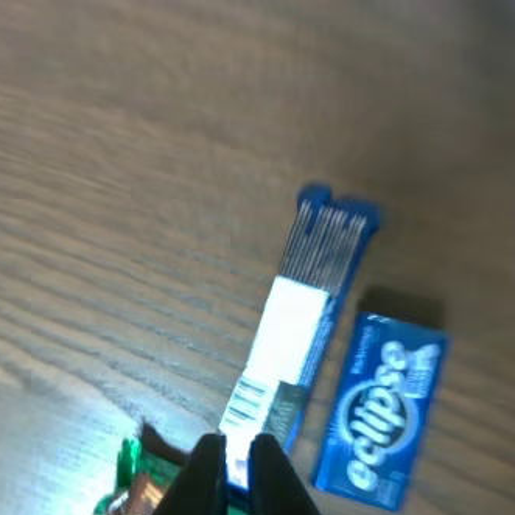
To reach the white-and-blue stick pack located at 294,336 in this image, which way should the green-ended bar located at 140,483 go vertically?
up
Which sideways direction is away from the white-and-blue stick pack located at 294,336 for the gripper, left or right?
left
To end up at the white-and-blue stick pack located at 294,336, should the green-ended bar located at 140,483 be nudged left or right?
right
